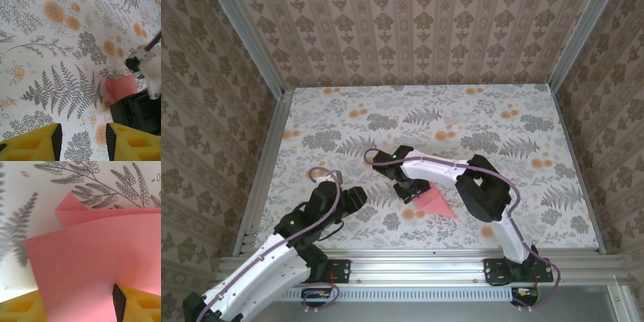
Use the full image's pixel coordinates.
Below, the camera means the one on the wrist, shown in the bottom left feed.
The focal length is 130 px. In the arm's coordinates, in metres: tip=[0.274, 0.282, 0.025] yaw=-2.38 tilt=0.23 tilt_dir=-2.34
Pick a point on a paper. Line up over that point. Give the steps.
Paper: pixel (103, 255)
Where the gripper would land: (85, 291)
Offset right in the image ≈ 0.009 m
Offset up in the image ≈ 0.031 m
Image right, in the arm's axes = (cos(yaw), sin(yaw)) = (cos(-2.38), sin(-2.38)) = (-0.724, -0.690)
Image up, in the arm's axes = (-sin(yaw), cos(yaw)) = (0.690, -0.724)
Move = offset right × image right + offset up × image up = 0.009 × (-0.724, -0.690) + 0.031 × (0.690, -0.724) = (0.015, -0.029) m
Goal = tip + move = (0.274, 0.282) + (0.015, -0.029) = (0.289, 0.253) m
Distance to move = √(0.015² + (-0.029)²) = 0.033 m
Lined up before moving (within 0.02 m)? 0.033 ≥ 0.02, so no
